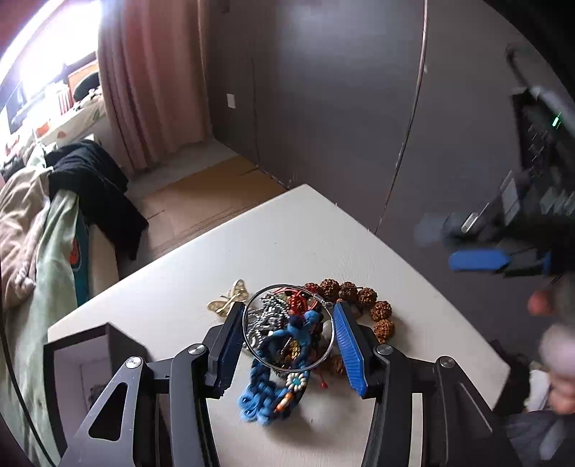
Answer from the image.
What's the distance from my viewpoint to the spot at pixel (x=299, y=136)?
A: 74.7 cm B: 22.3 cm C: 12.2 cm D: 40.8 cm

A: 74.7 cm

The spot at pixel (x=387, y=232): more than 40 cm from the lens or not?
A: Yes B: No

A: Yes

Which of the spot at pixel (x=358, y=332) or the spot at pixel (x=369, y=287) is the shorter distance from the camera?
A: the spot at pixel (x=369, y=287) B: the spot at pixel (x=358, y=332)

B: the spot at pixel (x=358, y=332)

